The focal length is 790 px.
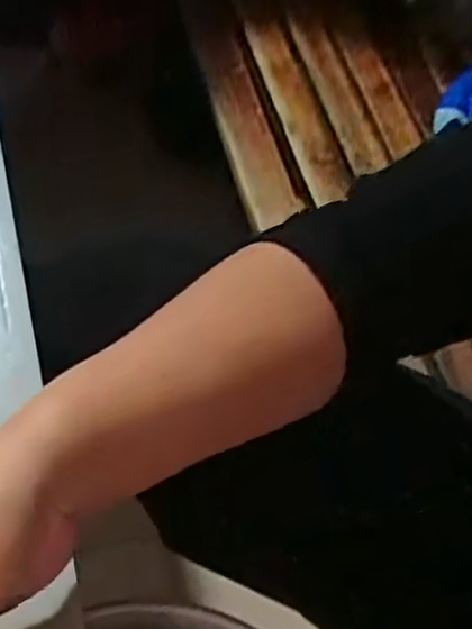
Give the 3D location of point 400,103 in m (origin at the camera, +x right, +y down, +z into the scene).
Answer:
(0.160, -0.204, 0.890)

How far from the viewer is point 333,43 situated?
3.019 ft

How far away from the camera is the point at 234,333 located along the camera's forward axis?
32.5 centimetres

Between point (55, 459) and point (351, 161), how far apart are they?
63.3 centimetres

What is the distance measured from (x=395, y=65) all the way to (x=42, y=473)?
763mm

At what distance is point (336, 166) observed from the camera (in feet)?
2.707

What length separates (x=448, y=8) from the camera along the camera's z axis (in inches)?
36.74

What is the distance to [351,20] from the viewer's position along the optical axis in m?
0.928

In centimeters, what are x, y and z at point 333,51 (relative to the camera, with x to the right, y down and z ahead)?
(9.4, -26.5, 91.7)

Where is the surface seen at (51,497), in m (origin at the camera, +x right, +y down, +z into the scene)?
(-0.063, 0.062, 0.258)

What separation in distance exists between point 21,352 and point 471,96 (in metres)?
0.635

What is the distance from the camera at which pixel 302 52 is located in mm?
907

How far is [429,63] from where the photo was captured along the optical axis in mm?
920

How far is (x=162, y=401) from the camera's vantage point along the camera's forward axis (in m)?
0.298

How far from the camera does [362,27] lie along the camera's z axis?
930 mm
